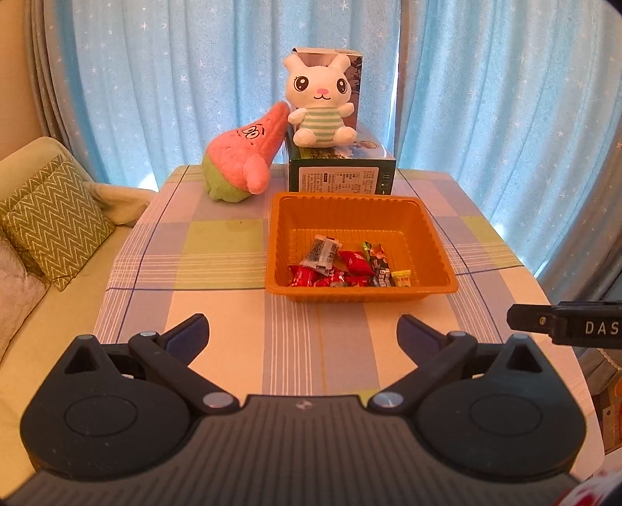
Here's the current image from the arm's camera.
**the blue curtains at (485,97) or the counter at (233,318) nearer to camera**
the counter

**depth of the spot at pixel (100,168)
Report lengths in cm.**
approx. 107.8cm

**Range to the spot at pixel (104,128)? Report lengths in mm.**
approx. 934mm

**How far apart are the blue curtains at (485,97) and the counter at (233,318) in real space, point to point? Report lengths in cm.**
approx. 85.0cm

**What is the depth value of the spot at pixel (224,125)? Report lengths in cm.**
approx. 82.1cm

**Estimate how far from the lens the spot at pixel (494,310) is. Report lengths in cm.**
approx. 41.0cm

